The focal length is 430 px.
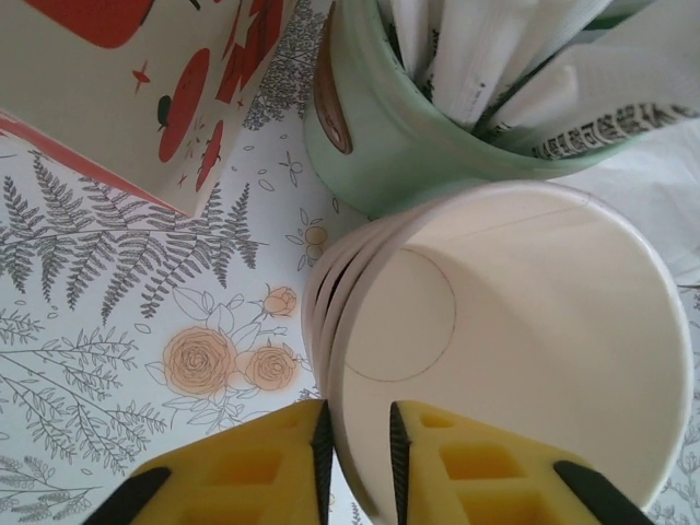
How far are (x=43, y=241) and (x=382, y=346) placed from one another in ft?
0.635

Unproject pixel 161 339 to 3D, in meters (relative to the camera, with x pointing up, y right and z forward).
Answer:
(-0.043, -0.109, 0.241)

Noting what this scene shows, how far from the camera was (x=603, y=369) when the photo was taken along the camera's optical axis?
11.7 cm

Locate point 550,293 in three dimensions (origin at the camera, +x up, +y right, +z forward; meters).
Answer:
(-0.009, 0.060, 0.130)

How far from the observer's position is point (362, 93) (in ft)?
0.429

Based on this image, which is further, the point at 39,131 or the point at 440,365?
the point at 440,365

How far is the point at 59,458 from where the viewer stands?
0.759ft

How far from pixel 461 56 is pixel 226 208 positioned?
0.616 feet

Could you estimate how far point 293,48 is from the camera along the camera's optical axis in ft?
0.825

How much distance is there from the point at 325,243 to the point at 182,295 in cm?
8.8

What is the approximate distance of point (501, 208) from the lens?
0.345ft

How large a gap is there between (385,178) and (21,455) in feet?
0.797

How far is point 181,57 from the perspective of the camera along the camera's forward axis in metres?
0.115

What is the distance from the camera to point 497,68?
3.35 inches

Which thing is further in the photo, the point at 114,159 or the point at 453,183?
the point at 453,183

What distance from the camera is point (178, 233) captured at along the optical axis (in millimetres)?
241
